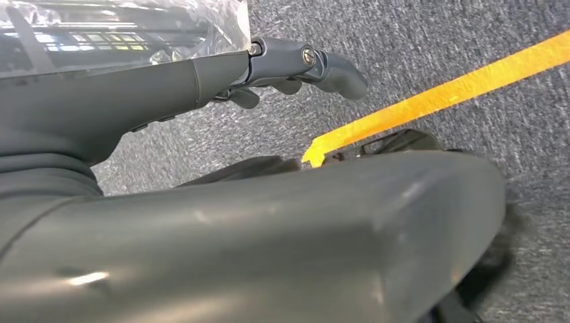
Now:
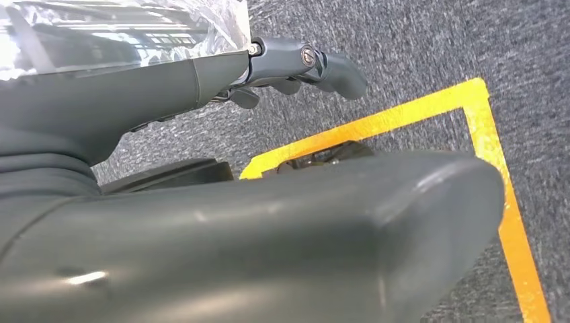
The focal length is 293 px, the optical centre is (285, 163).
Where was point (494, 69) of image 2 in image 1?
out of view
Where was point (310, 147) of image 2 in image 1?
[376, 124]
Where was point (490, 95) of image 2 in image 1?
out of view
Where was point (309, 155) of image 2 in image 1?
[377, 134]
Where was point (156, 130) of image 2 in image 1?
[218, 117]
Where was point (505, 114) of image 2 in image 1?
out of view
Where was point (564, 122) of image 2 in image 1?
out of view
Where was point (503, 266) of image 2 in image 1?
out of view
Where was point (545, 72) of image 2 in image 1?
out of view
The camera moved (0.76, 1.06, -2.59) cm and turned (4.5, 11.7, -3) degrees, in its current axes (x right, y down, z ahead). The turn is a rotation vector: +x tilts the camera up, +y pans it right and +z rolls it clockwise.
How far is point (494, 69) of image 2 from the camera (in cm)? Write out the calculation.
Same point in image 1: out of view, so can't triangulate
Estimated depth ≈ 51.9 cm
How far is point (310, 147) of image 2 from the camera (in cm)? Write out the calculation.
Same point in image 1: (376, 124)
Lens distortion: small
Corrected for the turn = (376, 124) rotated by (-4.5, -11.7, 3) degrees = (314, 151)
Parallax in x = 314 − 310 = 4 px, too small to triangulate
Estimated depth ≈ 64.1 cm
